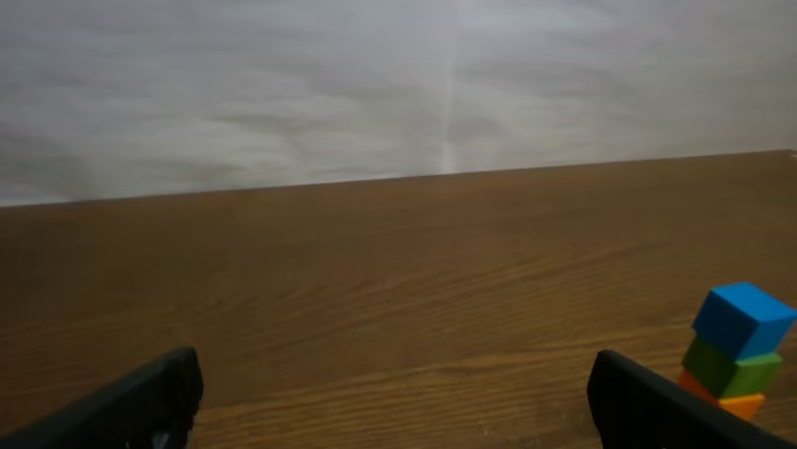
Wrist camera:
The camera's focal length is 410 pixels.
Current distance from fingertips to the green cube at pixel (731, 369)? No need to be exact. Answer in a sentence. -> Measured from the fingertips, the green cube at pixel (731, 369) is 22 cm away.
The orange cube at pixel (744, 404): offset from the fingertips, in the hand frame? No need to be exact. Answer in a sentence. -> In the end effector's own frame, reaching the orange cube at pixel (744, 404) takes a move of 19 cm right, 11 cm down and 10 cm forward.
The blue cube at pixel (744, 318), left or right of the fingertips, and how much? No need to be exact. Answer in a sentence. -> The horizontal offset in the image from the tool tip to the blue cube at pixel (744, 318) is 18 cm right.
How much does the wrist need to advance for the fingertips to be even with the blue cube at pixel (744, 318)? No need to be exact. Answer in a sentence. -> Along the tool axis, the blue cube at pixel (744, 318) sits beyond the tool tip by 10 cm.
